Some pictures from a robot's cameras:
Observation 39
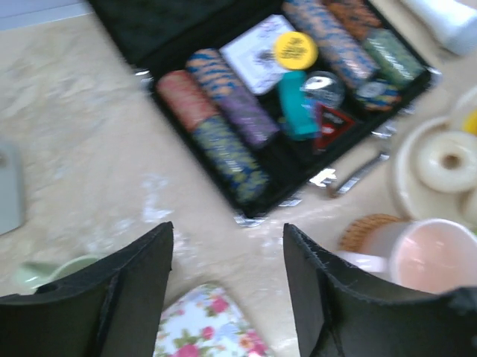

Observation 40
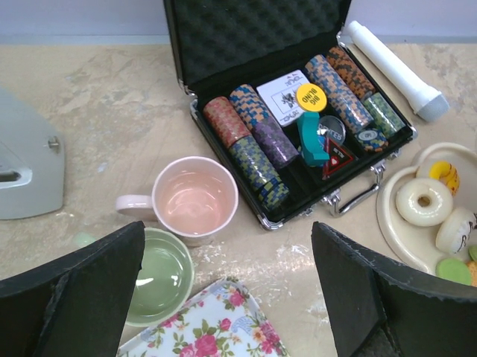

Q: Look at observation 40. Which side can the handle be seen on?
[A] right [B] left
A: B
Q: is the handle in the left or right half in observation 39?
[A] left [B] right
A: B
